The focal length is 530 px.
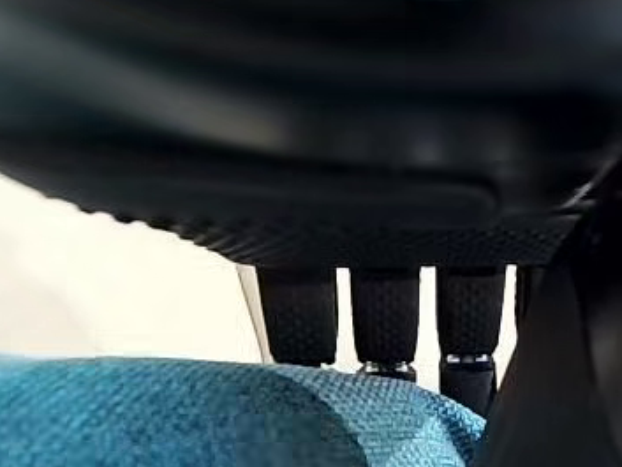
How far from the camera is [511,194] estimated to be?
0.060 m

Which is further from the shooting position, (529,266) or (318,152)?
(529,266)

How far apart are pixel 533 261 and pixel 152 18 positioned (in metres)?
0.061

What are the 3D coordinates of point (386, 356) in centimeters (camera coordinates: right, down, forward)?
(1.9, 3.1, 13.1)

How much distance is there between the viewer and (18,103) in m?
0.062

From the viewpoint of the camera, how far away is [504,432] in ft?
0.221

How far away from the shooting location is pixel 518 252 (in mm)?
80

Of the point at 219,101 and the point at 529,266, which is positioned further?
the point at 529,266

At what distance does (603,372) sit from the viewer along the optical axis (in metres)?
0.053

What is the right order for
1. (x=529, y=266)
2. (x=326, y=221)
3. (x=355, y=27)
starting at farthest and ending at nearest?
(x=529, y=266) > (x=326, y=221) > (x=355, y=27)

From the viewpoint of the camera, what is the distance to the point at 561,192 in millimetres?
60

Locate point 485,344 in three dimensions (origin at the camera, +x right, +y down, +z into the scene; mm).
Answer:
(43, 27, 125)

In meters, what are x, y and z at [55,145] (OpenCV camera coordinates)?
(-0.026, -0.008, 0.065)

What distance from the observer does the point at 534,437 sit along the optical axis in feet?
0.201

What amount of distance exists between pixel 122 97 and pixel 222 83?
10mm

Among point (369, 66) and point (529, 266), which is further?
point (529, 266)

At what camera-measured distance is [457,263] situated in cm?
8.5

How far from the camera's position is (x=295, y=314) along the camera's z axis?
0.413ft

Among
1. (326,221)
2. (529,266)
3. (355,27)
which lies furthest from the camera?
(529,266)

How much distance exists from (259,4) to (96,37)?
0.050 feet

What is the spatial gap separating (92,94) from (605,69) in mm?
48

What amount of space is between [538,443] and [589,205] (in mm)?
31
